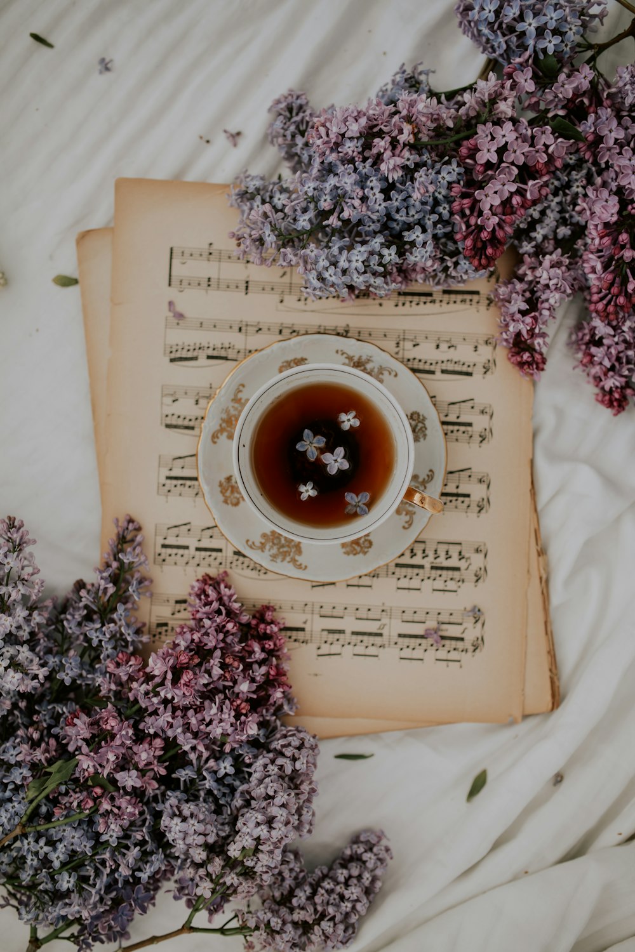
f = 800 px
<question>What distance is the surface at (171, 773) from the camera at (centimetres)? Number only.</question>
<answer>45.1</answer>
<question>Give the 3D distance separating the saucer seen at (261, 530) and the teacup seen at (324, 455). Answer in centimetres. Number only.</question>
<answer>7.2</answer>
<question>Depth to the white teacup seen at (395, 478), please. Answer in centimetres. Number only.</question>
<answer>42.2</answer>
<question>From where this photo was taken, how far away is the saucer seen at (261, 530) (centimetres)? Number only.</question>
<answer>45.4</answer>
